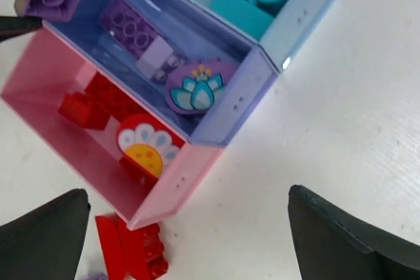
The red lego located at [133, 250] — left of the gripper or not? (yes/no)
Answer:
Yes.
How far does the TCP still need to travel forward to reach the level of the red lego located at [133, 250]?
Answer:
2.0 in.
